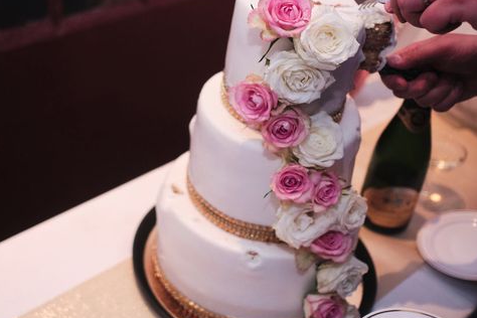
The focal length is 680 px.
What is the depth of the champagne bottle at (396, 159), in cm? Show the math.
Edge pixels: (417, 103), (375, 231)
Real span: about 27.5 cm
Span in the image = sqrt((417 - 375)^2 + (231 - 103)^2) = 135 px
Distance from the camera = focal length * real span / span in the image = 680 * 27.5 / 135 = 138.5 cm
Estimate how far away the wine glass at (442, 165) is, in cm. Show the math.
Edge pixels: (453, 139), (437, 214)
Real span: about 17.7 cm
Span in the image = sqrt((453 - 437)^2 + (214 - 139)^2) = 77 px
Distance from the camera = focal length * real span / span in the image = 680 * 17.7 / 77 = 156.3 cm
